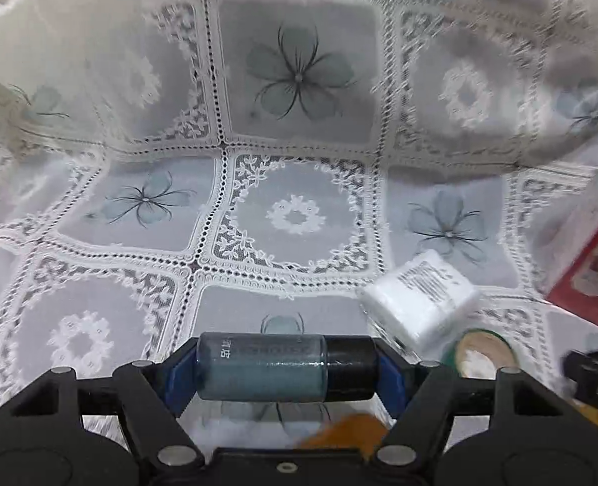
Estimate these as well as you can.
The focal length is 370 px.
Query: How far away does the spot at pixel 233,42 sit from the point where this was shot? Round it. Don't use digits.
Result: nine inches
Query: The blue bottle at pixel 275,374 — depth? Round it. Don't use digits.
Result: five inches
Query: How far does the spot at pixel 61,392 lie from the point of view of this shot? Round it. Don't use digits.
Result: three inches
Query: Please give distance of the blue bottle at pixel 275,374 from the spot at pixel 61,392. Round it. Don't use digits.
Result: three inches
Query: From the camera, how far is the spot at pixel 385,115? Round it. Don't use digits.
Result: ten inches
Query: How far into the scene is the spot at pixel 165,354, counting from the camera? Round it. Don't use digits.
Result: eight inches
